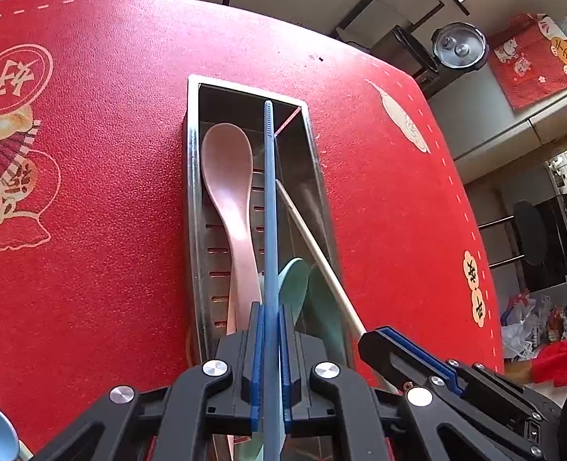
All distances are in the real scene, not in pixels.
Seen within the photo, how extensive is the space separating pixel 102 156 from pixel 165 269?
8.8 centimetres

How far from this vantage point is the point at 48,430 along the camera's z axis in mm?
102

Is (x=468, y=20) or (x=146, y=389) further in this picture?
(x=468, y=20)

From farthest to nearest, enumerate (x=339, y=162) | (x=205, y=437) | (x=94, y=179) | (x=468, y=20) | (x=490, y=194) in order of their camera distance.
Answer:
(x=490, y=194), (x=468, y=20), (x=339, y=162), (x=94, y=179), (x=205, y=437)

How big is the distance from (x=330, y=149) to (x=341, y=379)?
9.76 inches

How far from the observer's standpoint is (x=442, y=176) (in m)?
0.42

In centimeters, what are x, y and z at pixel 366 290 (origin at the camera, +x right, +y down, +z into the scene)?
(7.4, 5.2, 25.6)

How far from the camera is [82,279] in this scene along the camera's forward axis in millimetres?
145

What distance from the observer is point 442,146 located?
1.498 feet

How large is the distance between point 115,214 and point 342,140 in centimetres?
23.2

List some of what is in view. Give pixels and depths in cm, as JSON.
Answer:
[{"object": "pink spoon", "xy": [225, 180], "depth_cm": 19.9}, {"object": "mint green spoon", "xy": [296, 284], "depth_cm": 20.2}, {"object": "white chopstick", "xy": [315, 244], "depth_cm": 19.5}, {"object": "steel utensil tray", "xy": [193, 180], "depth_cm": 15.8}, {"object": "blue chopstick", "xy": [269, 200], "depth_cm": 15.1}]

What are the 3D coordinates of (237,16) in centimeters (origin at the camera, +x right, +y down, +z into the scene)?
(-5.1, -25.6, 29.2)

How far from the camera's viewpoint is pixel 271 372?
0.12 meters

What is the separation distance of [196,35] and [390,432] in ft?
1.09

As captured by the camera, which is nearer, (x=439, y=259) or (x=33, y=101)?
(x=33, y=101)

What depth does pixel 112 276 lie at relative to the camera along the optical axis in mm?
155

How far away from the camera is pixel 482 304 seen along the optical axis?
380mm

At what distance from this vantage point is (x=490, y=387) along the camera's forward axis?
11.5 centimetres
